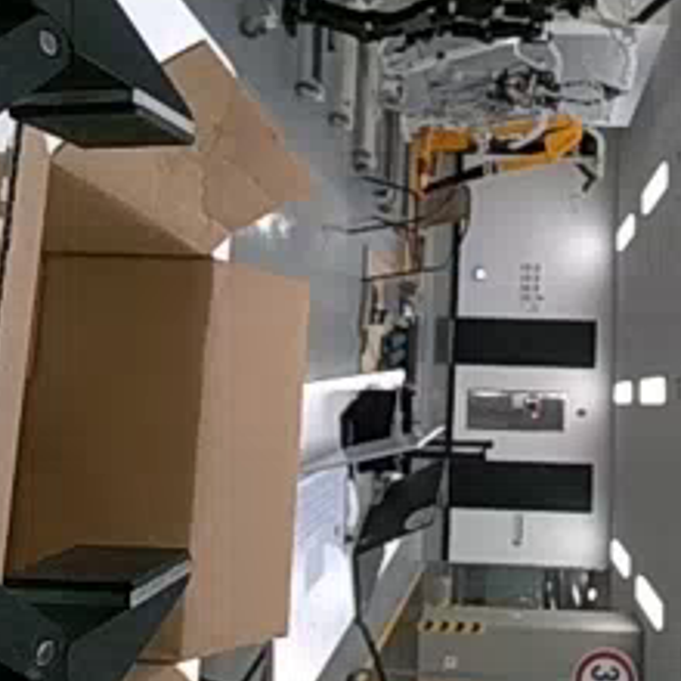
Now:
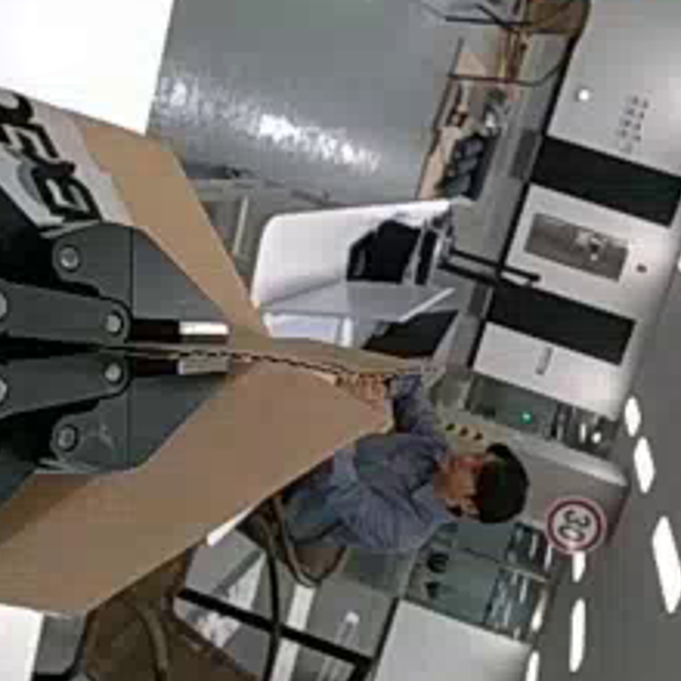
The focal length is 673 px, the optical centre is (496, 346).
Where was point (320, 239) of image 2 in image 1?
[315, 412]
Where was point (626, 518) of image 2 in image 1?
[651, 661]
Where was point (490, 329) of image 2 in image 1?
[455, 514]
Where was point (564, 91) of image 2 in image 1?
[462, 275]
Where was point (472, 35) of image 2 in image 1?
[373, 241]
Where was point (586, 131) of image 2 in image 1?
[492, 304]
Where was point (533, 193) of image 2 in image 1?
[460, 372]
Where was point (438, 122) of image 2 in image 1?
[362, 322]
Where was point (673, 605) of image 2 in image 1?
out of view
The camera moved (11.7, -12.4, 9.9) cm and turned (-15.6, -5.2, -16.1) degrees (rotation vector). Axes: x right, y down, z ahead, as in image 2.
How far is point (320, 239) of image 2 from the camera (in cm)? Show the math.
In image 1: (315, 412)
Lens distortion: small
Without the rotation = (315, 412) rotated by (15.6, 5.2, 16.1) degrees = (390, 185)
Disparity in x = 390 - 320 = 70 px
Pixels from centre = 390 - 496 = -106 px
Depth = (focal length * move right - pixels from centre * move ahead) / disparity = (673 * 11.7 - (-106) * 9.9) / 70 = (7874.1 - (-1049.4)) / 70 = 8923.5 / 70 = 127.5 cm
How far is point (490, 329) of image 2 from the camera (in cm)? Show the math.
In image 1: (455, 514)
Lens distortion: small
Without the rotation = (455, 514) rotated by (15.6, 5.2, 16.1) degrees = (498, 321)
Disparity in x = 498 - 490 = 8 px, too small to triangulate
Depth by eye ~ 1063.5 cm
